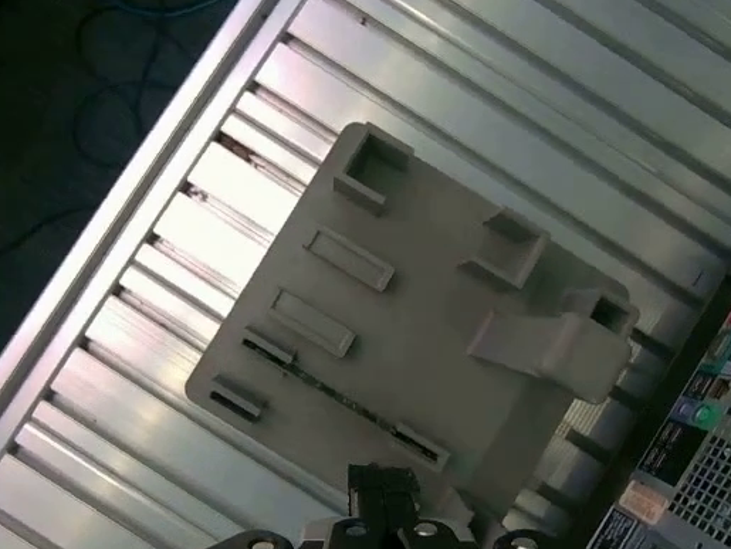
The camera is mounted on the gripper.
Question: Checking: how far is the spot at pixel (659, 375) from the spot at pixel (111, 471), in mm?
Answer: 361 millimetres

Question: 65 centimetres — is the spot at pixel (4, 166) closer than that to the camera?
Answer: no

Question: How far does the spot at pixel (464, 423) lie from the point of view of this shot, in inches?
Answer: 14.1 inches

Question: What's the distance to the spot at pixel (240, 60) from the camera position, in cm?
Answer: 36.6 centimetres

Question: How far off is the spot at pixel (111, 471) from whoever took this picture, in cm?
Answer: 35.1 centimetres

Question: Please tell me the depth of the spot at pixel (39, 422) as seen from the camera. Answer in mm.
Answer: 350 millimetres

